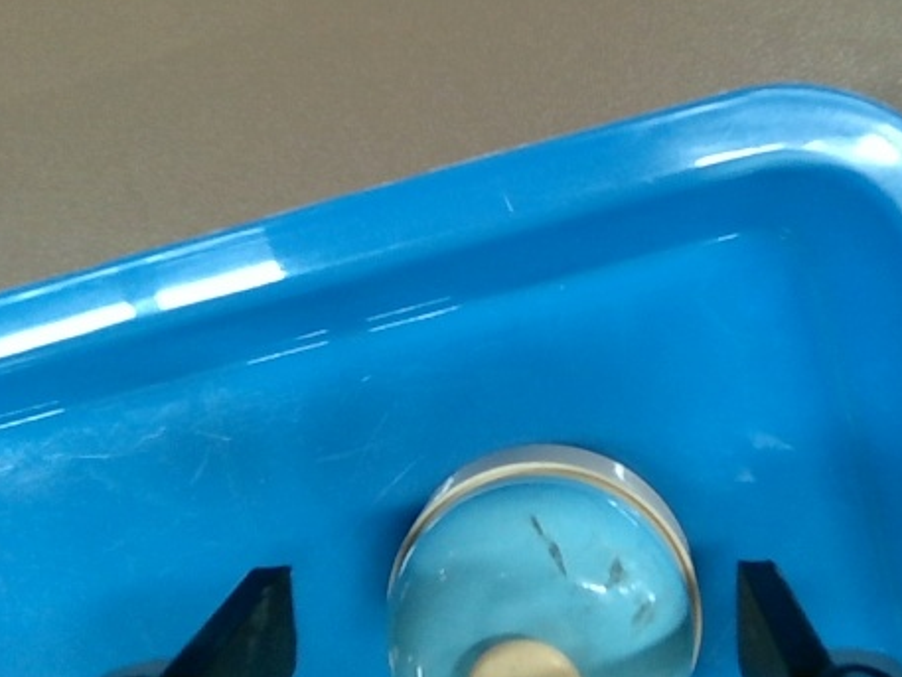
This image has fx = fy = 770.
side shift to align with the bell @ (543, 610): right by 7 millimeters
